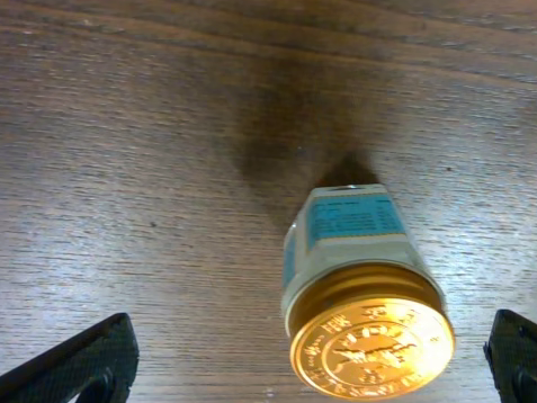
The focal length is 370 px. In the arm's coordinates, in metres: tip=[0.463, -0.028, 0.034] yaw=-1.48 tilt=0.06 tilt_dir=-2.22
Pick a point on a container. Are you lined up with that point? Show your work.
Container: pixel (368, 330)
Spot straight below the gripper: (312, 331)
Offset right in the image ≈ 0.012 m
Offset up in the image ≈ 0.011 m
Image right, in the arm's axes = (cos(yaw), sin(yaw)) = (cos(-1.48), sin(-1.48)) = (0.091, -0.996)
Image up, in the arm's axes = (-sin(yaw), cos(yaw)) = (0.996, 0.091)
Move = offset right × image right + offset up × image up = 0.012 × (0.091, -0.996) + 0.011 × (0.996, 0.091) = (0.012, -0.011) m
New position = tip + move = (0.463, -0.028) + (0.012, -0.011) = (0.475, -0.039) m
Length of the move = √(0.012² + (-0.011)²) = 0.016 m
Lined up (within 0.02 m)? 0.016 < 0.02, so yes
